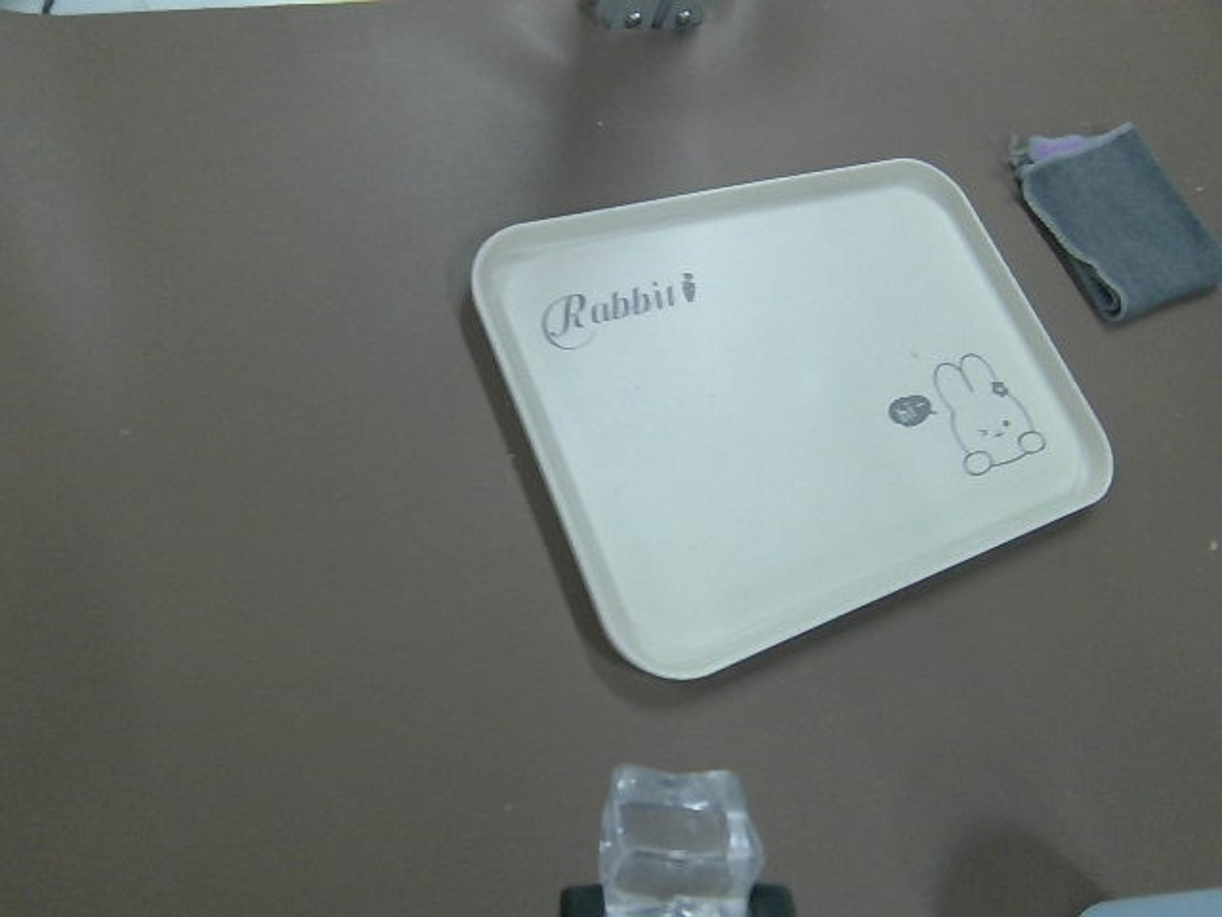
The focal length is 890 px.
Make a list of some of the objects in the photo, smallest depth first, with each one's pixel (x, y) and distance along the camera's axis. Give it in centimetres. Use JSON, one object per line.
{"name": "light blue object", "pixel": [674, 845], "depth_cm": 15.8}
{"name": "white rectangular tray", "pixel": [755, 417], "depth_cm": 42.8}
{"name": "folded gray cloth", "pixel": [1129, 237], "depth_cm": 55.9}

